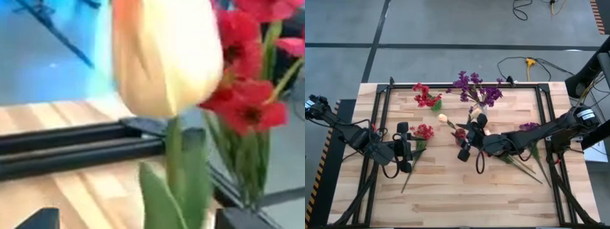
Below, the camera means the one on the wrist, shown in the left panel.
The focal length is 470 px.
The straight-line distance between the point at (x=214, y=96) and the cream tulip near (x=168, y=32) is 14 centimetres.
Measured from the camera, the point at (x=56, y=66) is 301 centimetres away.
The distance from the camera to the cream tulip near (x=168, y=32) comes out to 13 centimetres.
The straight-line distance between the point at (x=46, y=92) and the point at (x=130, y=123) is 201 centimetres.
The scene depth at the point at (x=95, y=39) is 356 centimetres.
